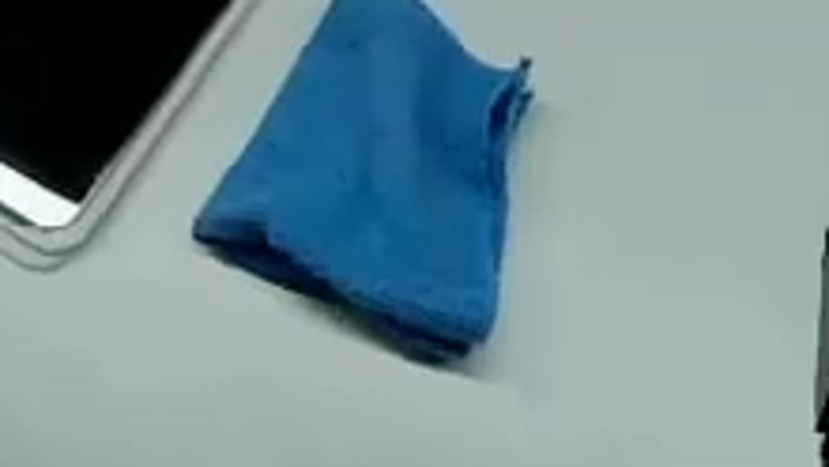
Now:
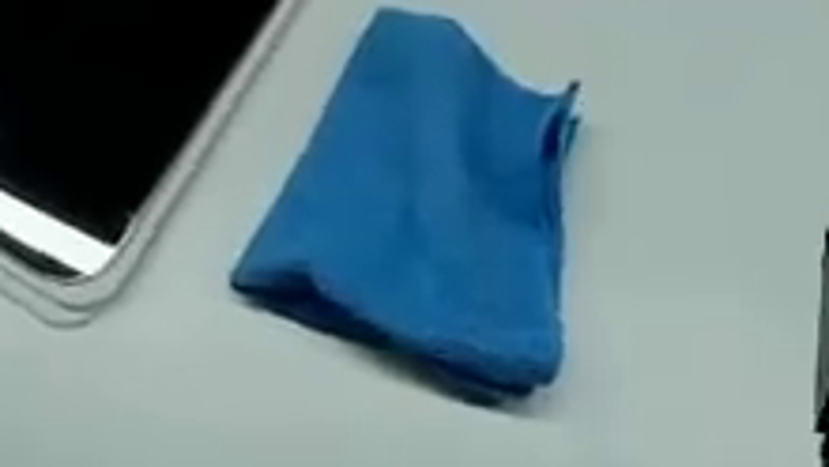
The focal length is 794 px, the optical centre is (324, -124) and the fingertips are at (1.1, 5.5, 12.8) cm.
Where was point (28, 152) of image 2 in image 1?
[8, 110]
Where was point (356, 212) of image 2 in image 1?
[313, 173]
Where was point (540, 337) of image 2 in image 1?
[477, 296]
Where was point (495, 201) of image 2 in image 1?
[445, 167]
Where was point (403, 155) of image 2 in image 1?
[361, 121]
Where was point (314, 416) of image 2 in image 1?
[265, 364]
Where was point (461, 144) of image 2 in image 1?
[415, 113]
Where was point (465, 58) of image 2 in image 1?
[425, 30]
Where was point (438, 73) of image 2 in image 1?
[399, 44]
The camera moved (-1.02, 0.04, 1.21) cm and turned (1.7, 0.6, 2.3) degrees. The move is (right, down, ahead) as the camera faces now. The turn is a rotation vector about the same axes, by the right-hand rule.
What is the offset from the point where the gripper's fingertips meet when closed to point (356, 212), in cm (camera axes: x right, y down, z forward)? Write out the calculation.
Same point in image 1: (313, 173)
Lens distortion: noticeable, but triangulation still works here
Corrected for the turn = (313, 173) rotated by (-1.7, -0.6, -2.3) degrees = (317, 201)
Parallax in x = 317 - 356 = -39 px
Pixels from centre = 317 - 324 = -7 px
Depth = (focal length * move right - pixels from centre * move ahead) / parallax = (794 * (-1.02) - (-7) * 1.21) / (-39) = (-809.88 - (-8.47)) / (-39) = -801.41 / (-39) = 20.5 cm
Right of the camera: about 0.9 cm
Down from the camera: about 9.3 cm
From the fingertips = (right, down, depth) - fingertips = (0.9, 9.3, 20.5) - (1.1, 5.5, 12.8) = (-0.2, 3.8, 7.7) cm
Is that point where the fingertips would close? no
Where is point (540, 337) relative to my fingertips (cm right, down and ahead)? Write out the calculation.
Same point in image 1: (477, 296)
Lens distortion: too large to triangulate
Depth by eye: about 16.4 cm
Right of the camera: about 5.2 cm
Down from the camera: about 11.2 cm
From the fingertips = (right, down, depth) - fingertips = (5.2, 11.2, 16.4) - (1.1, 5.5, 12.8) = (4.1, 5.7, 3.6) cm
Is that point where the fingertips would close? no
